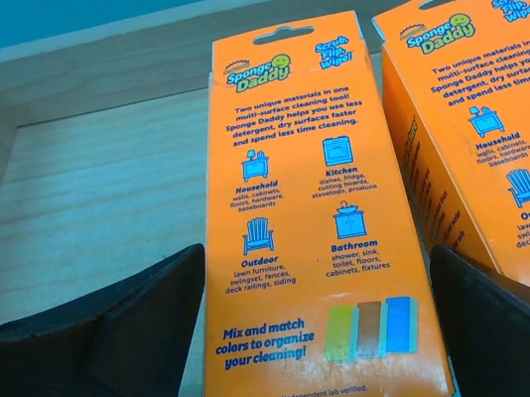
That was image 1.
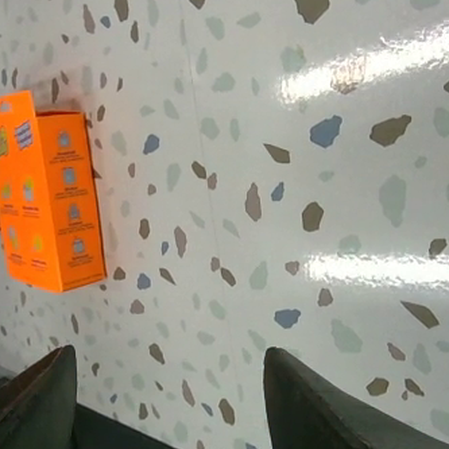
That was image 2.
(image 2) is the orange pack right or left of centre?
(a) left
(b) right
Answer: (a)
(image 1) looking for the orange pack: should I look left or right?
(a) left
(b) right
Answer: (b)
